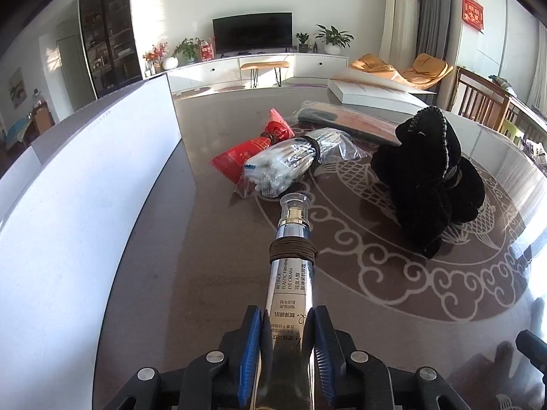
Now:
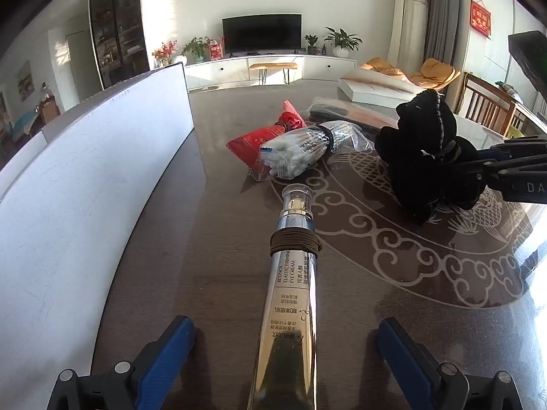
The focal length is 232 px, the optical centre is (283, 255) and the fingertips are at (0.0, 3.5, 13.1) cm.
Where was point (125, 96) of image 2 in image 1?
[114, 111]
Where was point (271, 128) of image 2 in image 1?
[257, 140]
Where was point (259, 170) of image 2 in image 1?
[244, 187]
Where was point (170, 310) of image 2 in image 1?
[164, 334]
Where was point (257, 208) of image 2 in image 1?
[244, 225]
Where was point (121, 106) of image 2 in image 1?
[110, 122]
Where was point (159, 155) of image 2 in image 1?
[147, 169]
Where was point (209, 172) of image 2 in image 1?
[198, 185]
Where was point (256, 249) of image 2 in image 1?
[244, 269]
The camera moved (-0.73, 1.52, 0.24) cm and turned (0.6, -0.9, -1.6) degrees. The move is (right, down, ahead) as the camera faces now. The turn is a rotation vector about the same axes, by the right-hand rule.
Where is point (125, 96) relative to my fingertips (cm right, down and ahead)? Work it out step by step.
Match in image 1: (114, 111)
Lens distortion: too large to triangulate
Estimated depth ~ 11.6 cm
Right of the camera ~ -12.3 cm
Down from the camera ~ -12.4 cm
From the fingertips = (right, down, depth) - fingertips = (-12.3, -12.4, 11.6) - (0.0, 3.5, 13.1) = (-12.3, -15.9, -1.5) cm
Between the fingers? no
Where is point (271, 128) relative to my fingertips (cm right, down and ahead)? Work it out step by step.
Match in image 1: (257, 140)
Lens distortion: too large to triangulate
Estimated depth ~ 19.9 cm
Right of the camera ~ -1.1 cm
Down from the camera ~ -12.2 cm
From the fingertips = (right, down, depth) - fingertips = (-1.1, -12.2, 19.9) - (0.0, 3.5, 13.1) = (-1.1, -15.7, 6.8) cm
Between the fingers? no
